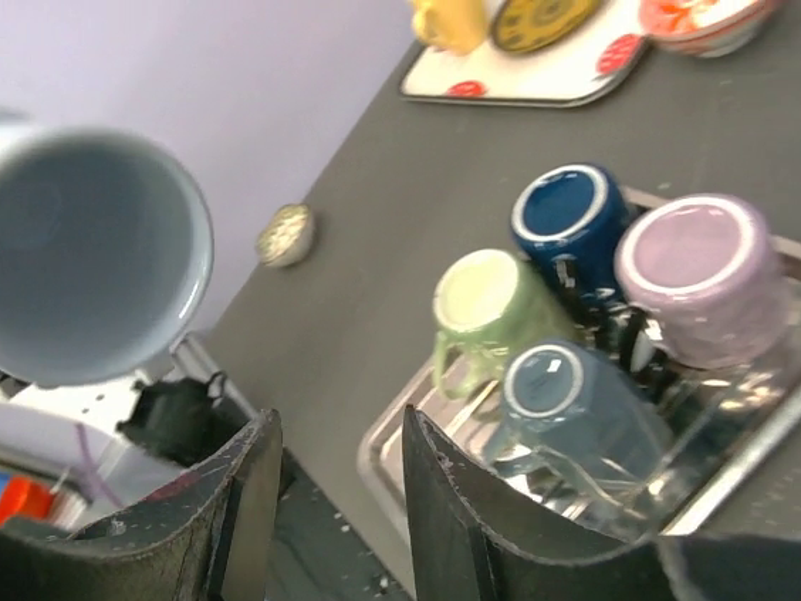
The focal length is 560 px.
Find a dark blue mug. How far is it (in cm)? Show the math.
Position in the image: (573, 213)
Edge pixels: (562, 295), (578, 164)
Apparent size = sqrt((578 - 562)^2 + (295 - 164)^2) = 132 px
Actual size: about 9.9 cm
Depth = focal length * actual size / apparent size = 560 * 9.9 / 132 = 42.0 cm
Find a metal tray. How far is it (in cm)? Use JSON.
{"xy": [695, 496], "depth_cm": 34.9}
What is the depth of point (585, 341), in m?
0.45
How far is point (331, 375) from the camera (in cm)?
63.2
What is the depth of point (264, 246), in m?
0.79
